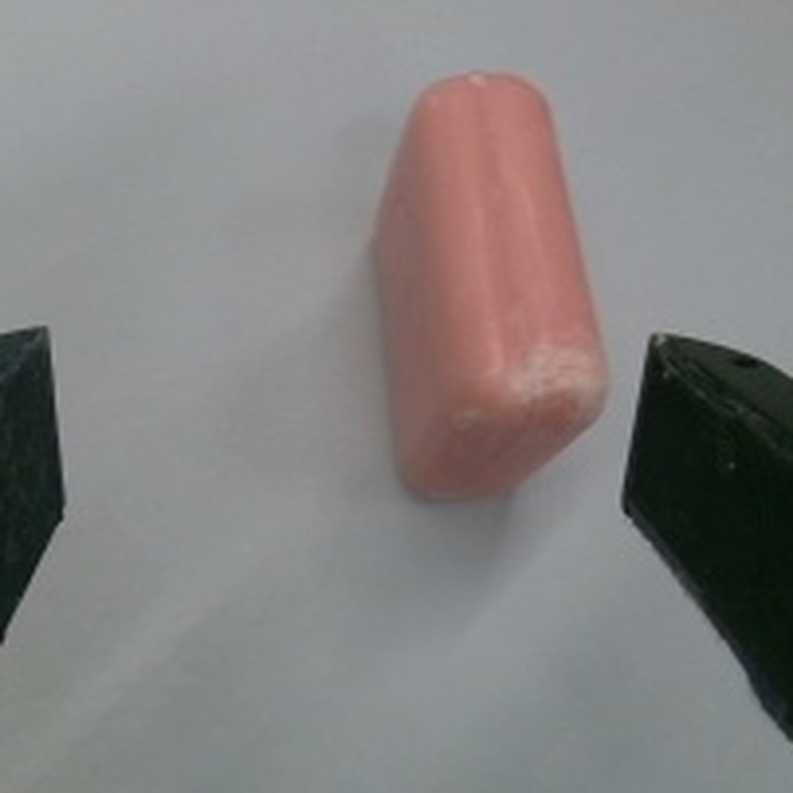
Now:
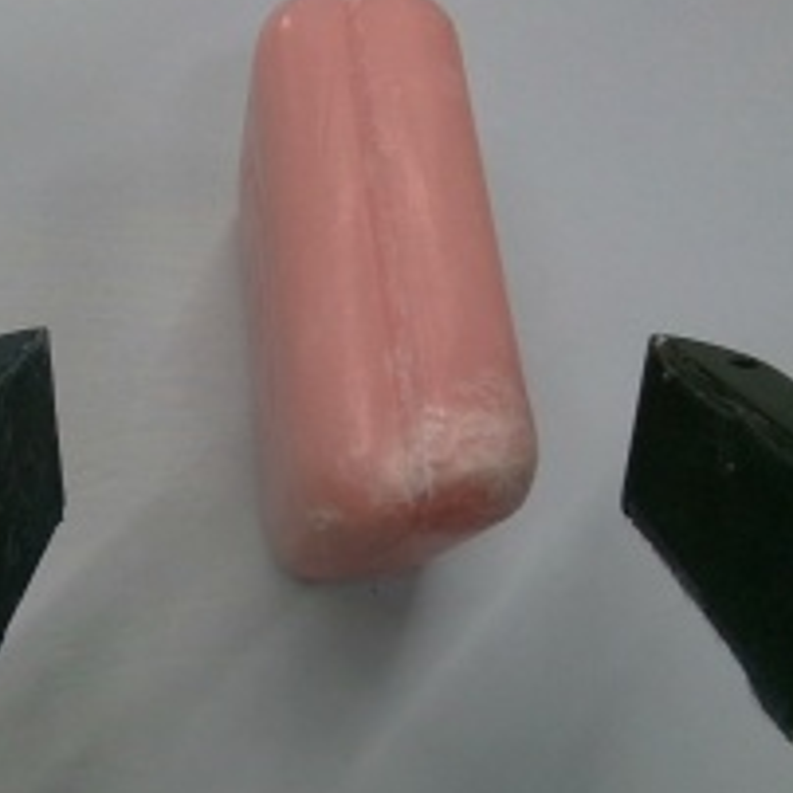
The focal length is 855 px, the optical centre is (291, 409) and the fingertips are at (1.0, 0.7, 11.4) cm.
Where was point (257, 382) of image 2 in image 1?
[393, 353]
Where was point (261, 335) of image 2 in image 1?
[403, 315]
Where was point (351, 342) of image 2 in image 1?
[486, 304]
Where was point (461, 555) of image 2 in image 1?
[543, 485]
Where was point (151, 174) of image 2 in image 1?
[303, 209]
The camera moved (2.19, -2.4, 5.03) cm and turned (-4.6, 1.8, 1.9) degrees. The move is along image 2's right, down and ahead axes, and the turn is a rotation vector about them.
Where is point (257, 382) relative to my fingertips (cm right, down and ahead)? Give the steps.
In image 1: (393, 353)
Lens distortion: small
Corrected for the turn = (393, 353) rotated by (4.6, -1.8, -1.9) degrees = (364, 281)
Disparity in x = 364 − 257 = 107 px
Pixels from centre = 364 − 291 = 73 px
Depth = (focal length × move right − pixels from centre × move ahead) / disparity = (855 × 2.19 − 73 × 5.03) / 107 = (1872.45 − 367.19) / 107 = 1505.26 / 107 = 14.1 cm
Right of the camera = (x − centre x) × depth / focal length = (257 − 291) × 14.1 / 855 = -0.6 cm
Down from the camera = (y − centre y) × depth / focal length = (382 − 409) × 14.1 / 855 = -0.4 cm
From the fingertips = (right, down, depth) − fingertips = (-0.6, -0.4, 14.1) − (1.0, 0.7, 11.4) = (-1.6, -1.1, 2.7) cm
Between the fingers? no
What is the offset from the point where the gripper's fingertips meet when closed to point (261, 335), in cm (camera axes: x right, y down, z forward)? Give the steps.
In image 1: (403, 315)
Lens distortion: small
Corrected for the turn = (403, 315) rotated by (4.6, -1.8, -1.9) degrees = (373, 242)
Disparity in x = 373 − 261 = 112 px
Pixels from centre = 373 − 291 = 82 px
Depth = (focal length × move right − pixels from centre × move ahead) / disparity = (855 × 2.19 − 82 × 5.03) / 112 = (1872.45 − 412.46) / 112 = 1459.99 / 112 = 13.0 cm
Right of the camera = (x − centre x) × depth / focal length = (261 − 291) × 13.0 / 855 = -0.5 cm
Down from the camera = (y − centre y) × depth / focal length = (335 − 409) × 13.0 / 855 = -1.1 cm
From the fingertips = (right, down, depth) − fingertips = (-0.5, -1.1, 13.0) − (1.0, 0.7, 11.4) = (-1.5, -1.8, 1.6) cm
Between the fingers? no
